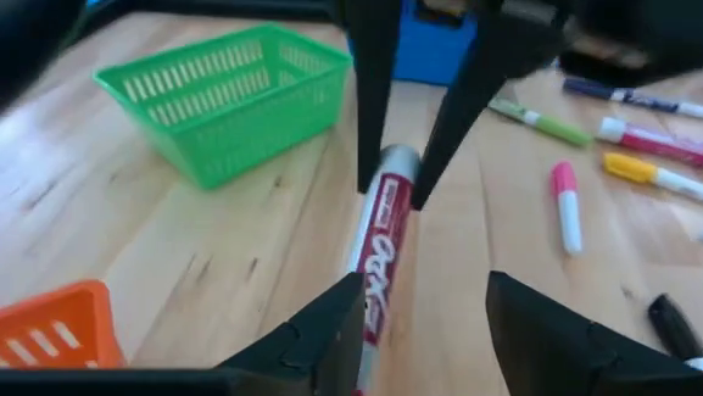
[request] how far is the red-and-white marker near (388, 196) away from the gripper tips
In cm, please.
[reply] 4.6 cm
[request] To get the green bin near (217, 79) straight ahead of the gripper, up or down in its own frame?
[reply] up
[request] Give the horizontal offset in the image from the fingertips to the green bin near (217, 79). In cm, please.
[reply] left: 15.9 cm
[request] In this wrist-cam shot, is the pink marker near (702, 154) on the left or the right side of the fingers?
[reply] right
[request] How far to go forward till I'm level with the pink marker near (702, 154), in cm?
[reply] 20.6 cm
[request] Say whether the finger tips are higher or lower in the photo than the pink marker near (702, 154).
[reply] lower
